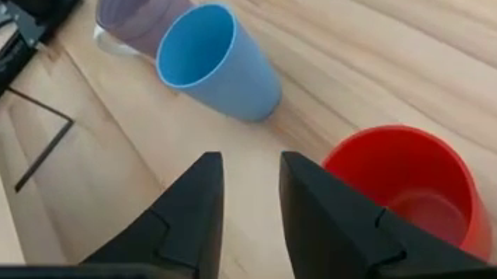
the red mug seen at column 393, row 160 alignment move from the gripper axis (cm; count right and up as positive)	10.1, -8.4
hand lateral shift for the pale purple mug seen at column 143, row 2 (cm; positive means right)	-7.9
